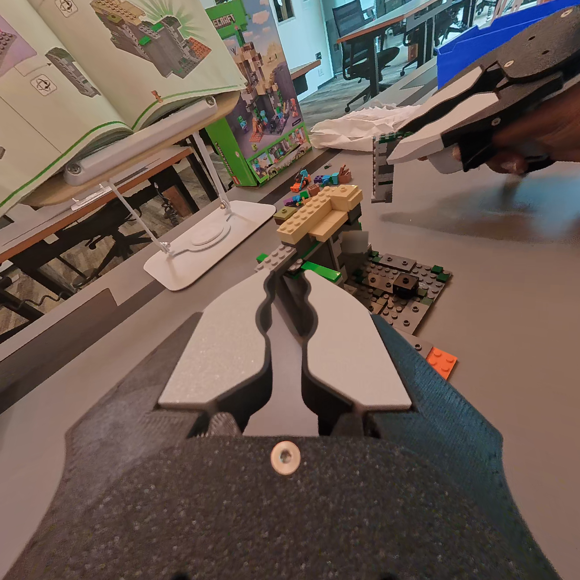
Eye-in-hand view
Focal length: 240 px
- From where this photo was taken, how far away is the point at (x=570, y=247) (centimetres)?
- 20.5 centimeters
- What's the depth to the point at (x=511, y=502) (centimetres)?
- 4.7 centimeters
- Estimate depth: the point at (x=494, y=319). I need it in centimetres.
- 18.6 centimeters
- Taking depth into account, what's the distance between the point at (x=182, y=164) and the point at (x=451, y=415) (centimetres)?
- 474.6 centimeters
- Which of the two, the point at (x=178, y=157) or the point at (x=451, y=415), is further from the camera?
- the point at (x=178, y=157)
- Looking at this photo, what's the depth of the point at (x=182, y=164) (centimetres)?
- 394.4 centimeters
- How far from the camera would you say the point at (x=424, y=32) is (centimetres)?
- 280.0 centimeters
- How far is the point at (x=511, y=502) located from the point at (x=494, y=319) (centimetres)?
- 18.0 centimeters
